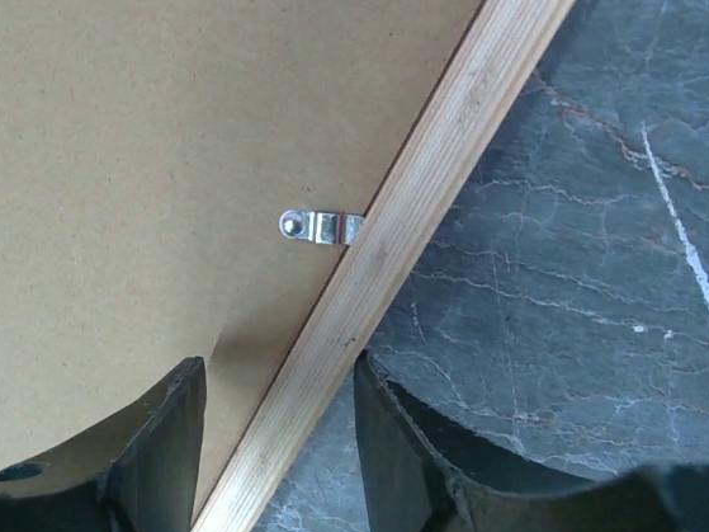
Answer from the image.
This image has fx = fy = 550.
gap between jaw tips and the small metal clip in cm?
3.9 centimeters
